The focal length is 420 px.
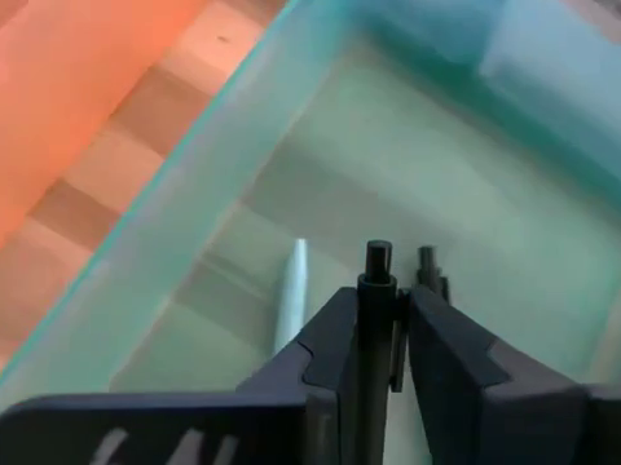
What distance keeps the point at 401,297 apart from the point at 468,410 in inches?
1.65

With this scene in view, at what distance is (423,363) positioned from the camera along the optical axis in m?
0.08

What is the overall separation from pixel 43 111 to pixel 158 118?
0.134 feet

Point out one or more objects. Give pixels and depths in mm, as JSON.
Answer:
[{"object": "black pen", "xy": [377, 279], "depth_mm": 102}, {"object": "pale stick", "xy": [291, 304], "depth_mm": 163}]

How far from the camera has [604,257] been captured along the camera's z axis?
0.19 metres

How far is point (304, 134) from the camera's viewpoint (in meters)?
0.18

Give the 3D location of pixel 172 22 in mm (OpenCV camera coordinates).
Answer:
(-55, -85, 175)

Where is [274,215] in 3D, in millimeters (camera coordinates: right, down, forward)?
(-14, -7, 171)

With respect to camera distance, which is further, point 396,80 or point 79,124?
point 396,80

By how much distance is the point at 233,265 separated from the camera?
16.5 centimetres

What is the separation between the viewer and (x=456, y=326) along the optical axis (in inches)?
3.09

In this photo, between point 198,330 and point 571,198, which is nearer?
point 198,330

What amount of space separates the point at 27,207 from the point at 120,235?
0.08 m

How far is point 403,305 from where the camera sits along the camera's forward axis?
10.1 centimetres

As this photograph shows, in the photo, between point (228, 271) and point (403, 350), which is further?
point (228, 271)

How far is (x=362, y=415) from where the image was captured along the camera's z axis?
0.10m

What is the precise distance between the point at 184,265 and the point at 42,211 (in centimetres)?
5.4

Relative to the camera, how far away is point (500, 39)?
15.2 centimetres
